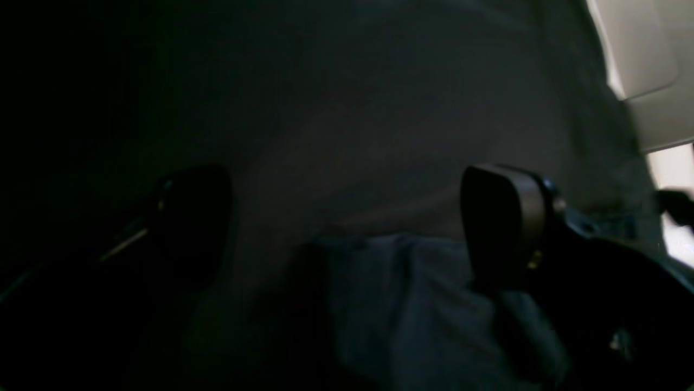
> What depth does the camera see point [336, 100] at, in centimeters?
Maybe 17.9 centimeters.
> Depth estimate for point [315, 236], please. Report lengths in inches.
Depth: 6.1 inches.
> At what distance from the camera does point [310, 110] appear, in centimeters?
Somewhere near 16.9 centimeters.
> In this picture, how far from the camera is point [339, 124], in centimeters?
17.7 centimeters from the camera.
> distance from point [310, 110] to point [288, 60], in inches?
Looks like 1.2 inches.
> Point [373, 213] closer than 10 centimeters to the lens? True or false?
false
